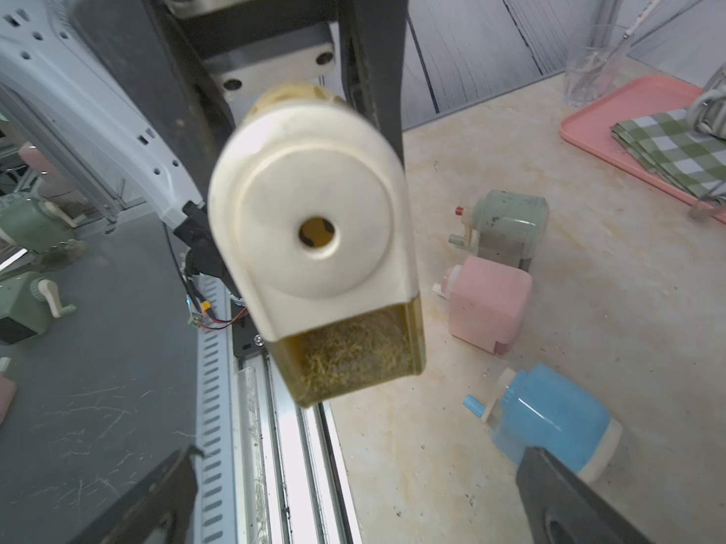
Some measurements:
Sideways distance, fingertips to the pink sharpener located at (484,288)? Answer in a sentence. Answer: In the left-right direction, the pink sharpener located at (484,288) is displaced from the claw by 109 millimeters right.
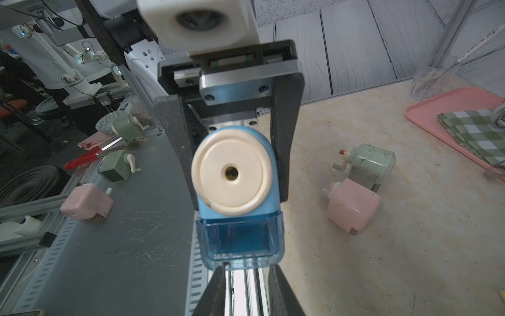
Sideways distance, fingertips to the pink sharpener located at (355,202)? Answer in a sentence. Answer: In the left-right direction, the pink sharpener located at (355,202) is displaced from the claw by 172 millimeters right.
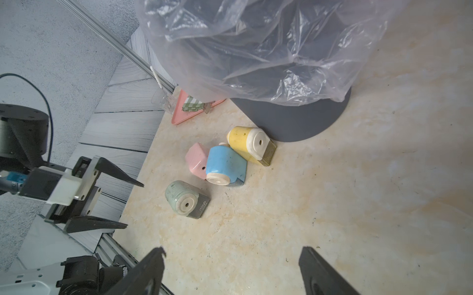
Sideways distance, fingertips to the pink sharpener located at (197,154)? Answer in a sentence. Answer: In the left-right direction, the pink sharpener located at (197,154) is displaced from the claw by 83 millimeters left.
